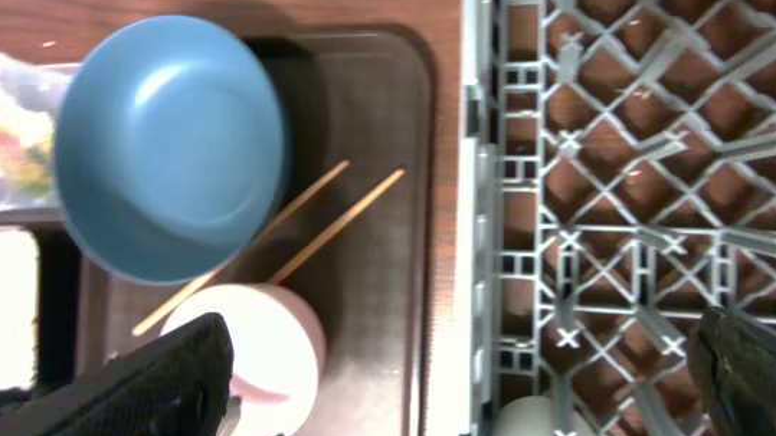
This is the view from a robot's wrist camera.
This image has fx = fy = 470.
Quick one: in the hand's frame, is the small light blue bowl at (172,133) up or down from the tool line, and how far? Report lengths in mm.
57 millimetres down
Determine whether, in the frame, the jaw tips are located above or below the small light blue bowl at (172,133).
below
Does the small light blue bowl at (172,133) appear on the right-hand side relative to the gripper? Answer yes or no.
no
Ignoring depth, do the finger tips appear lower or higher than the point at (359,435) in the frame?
higher
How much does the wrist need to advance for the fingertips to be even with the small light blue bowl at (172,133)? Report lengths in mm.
305 millimetres
